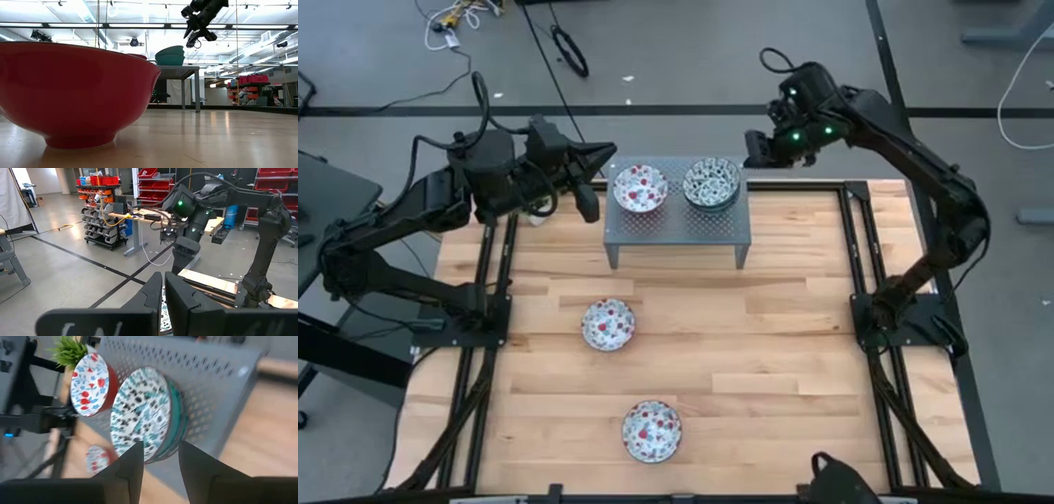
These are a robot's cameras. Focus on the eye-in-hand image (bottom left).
Is the green bowls at pixel <144, 416> at a distance of less than 11 inches from the tips of the gripper fingers?
Yes.

